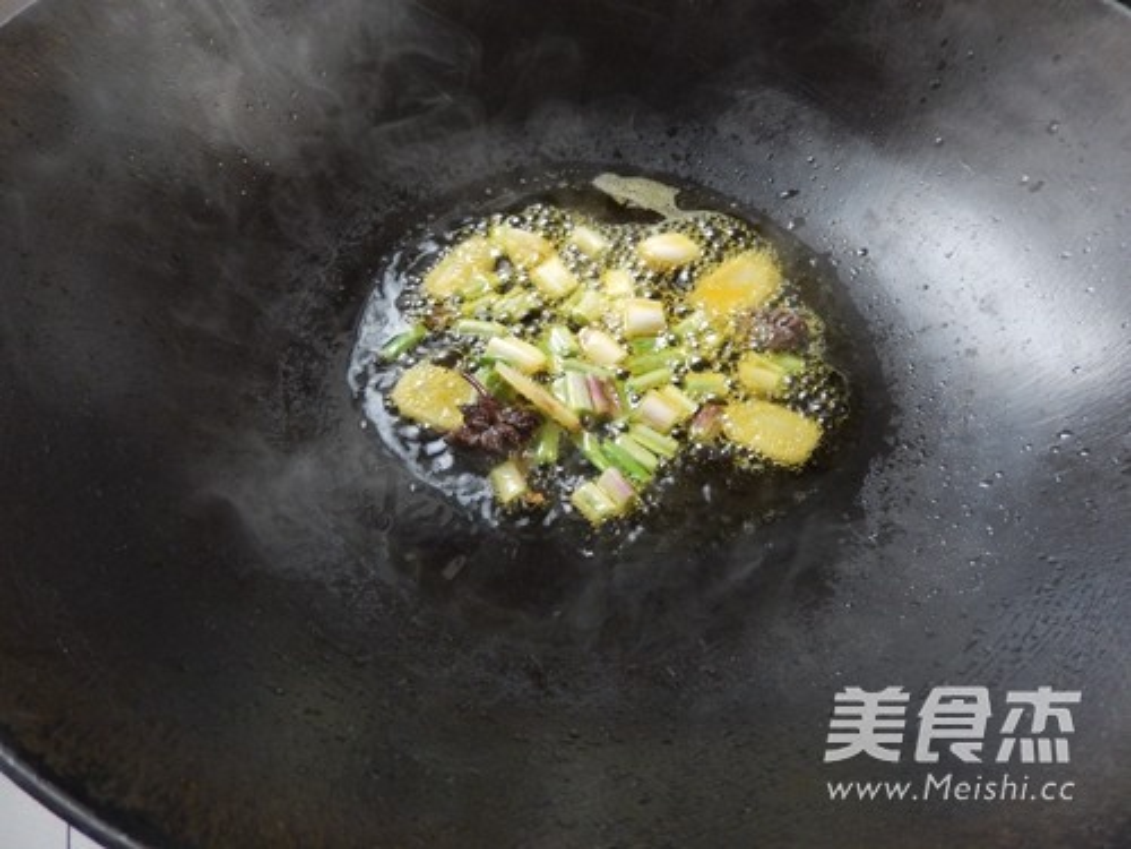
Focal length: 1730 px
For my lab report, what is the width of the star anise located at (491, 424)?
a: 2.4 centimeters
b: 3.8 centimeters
a
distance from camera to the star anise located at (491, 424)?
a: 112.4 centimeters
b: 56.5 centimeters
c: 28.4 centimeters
b
